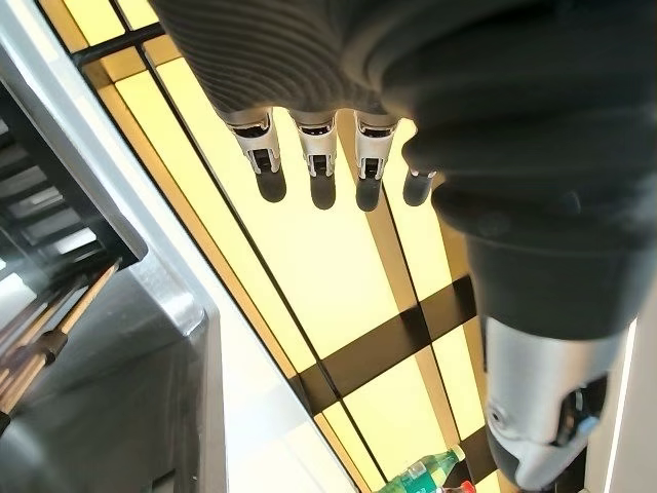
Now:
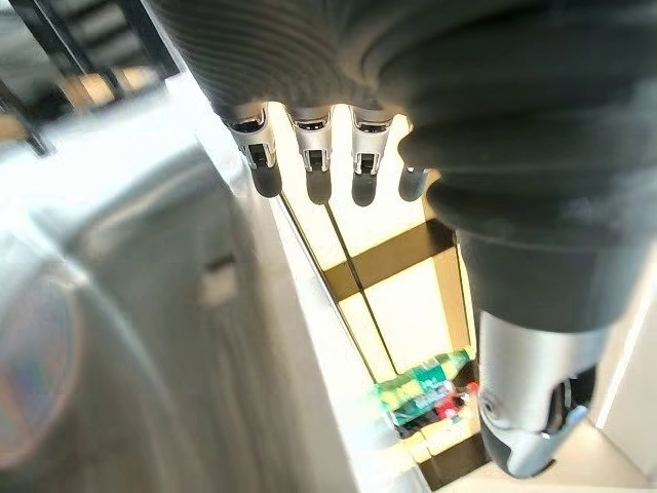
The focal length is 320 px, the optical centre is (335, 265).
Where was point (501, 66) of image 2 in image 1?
on the gripper
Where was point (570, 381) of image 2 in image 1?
on the gripper
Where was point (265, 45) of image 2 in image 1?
on the gripper
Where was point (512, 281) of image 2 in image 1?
on the gripper
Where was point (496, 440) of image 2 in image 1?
on the gripper
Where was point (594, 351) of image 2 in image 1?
on the gripper
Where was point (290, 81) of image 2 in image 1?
on the gripper
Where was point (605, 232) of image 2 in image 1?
on the gripper
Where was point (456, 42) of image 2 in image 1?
on the gripper
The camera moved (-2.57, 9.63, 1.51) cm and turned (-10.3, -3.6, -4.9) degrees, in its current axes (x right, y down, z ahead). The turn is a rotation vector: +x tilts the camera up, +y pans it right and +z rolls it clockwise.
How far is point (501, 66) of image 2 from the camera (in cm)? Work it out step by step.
Same point in image 1: it moves with the camera, so can't triangulate
Estimated depth ≈ 4.8 cm
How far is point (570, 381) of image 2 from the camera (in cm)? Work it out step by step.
Same point in image 1: it moves with the camera, so can't triangulate
Estimated depth ≈ 7.0 cm
